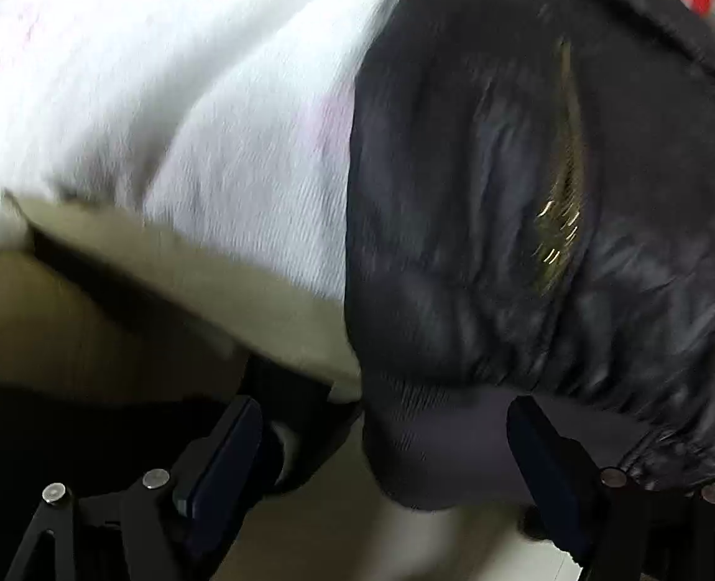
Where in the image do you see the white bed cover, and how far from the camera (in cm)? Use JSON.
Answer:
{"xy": [164, 91], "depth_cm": 13.0}

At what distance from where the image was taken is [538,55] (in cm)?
14.0

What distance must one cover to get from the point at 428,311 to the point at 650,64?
8.78 inches

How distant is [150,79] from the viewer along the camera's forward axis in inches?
5.05

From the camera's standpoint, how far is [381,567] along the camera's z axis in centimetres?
51.9

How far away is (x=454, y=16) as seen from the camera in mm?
137

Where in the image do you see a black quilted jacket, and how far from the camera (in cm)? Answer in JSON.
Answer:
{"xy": [599, 247], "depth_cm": 11.9}

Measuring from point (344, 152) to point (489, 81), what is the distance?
6.7 centimetres

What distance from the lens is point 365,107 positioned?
5.11 inches

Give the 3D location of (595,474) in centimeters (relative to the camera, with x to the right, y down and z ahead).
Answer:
(5.1, 4.0, 6.4)

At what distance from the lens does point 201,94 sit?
0.136 m

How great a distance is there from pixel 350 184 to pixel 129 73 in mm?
116

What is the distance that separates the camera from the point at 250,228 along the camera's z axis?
0.150 meters

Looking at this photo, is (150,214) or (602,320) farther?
(150,214)

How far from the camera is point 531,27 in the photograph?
0.470ft

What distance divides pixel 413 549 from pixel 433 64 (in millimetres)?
664

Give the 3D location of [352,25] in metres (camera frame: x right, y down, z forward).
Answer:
(-0.004, -0.123, 0.147)
